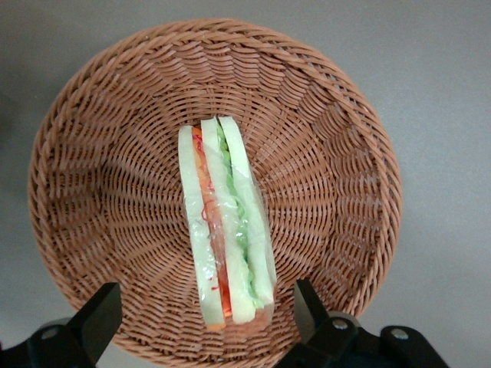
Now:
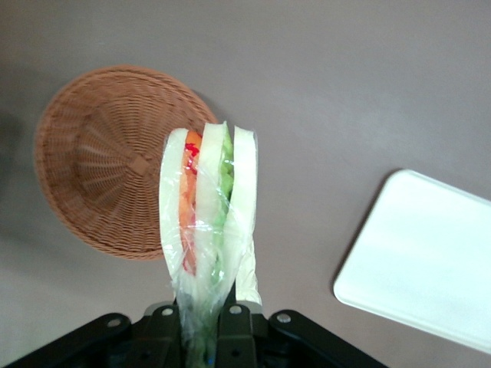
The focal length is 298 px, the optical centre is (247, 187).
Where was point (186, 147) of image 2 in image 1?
moved
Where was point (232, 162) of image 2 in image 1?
moved
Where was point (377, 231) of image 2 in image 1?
out of view
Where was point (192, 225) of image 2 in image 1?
moved
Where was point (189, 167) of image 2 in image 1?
moved
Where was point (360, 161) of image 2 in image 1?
out of view
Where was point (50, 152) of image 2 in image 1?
[59, 169]
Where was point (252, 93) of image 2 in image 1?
[434, 108]
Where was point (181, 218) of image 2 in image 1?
moved
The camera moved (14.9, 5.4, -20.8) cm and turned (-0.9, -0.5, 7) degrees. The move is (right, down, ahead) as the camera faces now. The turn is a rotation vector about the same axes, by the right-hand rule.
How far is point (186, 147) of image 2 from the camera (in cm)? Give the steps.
In image 1: it moved, so can't triangulate
Depth by eye ~ 14.6 cm
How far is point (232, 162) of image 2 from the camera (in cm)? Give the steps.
In image 1: it moved, so can't triangulate
Depth by eye ~ 14.4 cm
